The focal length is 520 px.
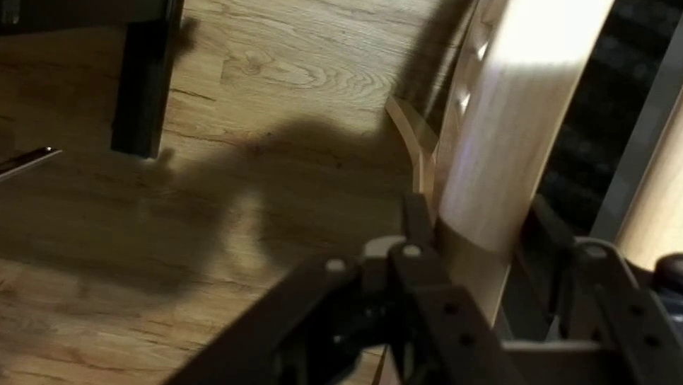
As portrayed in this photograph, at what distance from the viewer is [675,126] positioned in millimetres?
247

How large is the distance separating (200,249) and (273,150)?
0.284 meters

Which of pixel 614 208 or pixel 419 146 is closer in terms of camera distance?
pixel 614 208

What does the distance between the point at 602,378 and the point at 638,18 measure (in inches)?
20.66

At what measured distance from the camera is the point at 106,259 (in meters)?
1.186

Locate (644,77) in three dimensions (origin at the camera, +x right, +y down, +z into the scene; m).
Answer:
(0.313, -0.119, 0.512)

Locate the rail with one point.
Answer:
(521, 99)

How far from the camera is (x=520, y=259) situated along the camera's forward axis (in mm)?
158

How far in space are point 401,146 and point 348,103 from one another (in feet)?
0.457

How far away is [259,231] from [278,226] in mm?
43

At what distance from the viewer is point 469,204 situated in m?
0.145

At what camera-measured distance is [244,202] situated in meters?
1.118

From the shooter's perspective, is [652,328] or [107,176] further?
[107,176]

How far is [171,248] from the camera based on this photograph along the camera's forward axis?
116.6 cm

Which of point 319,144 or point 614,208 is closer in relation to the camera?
point 614,208

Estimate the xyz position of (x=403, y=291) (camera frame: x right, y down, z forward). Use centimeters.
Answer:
(1.3, 2.1, 10.8)

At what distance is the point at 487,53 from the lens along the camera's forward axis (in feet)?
0.452

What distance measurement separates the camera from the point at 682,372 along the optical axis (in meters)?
0.077
